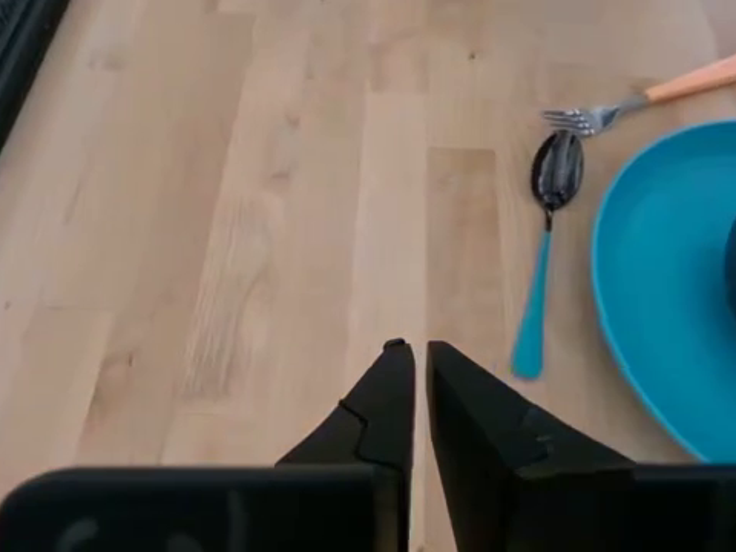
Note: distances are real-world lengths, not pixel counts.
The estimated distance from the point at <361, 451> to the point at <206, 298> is 26.3 cm.
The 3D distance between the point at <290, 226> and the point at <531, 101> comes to 20.5 cm.
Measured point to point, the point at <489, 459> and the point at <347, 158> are 30.5 cm apart.
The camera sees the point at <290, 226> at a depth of 32.6 cm.
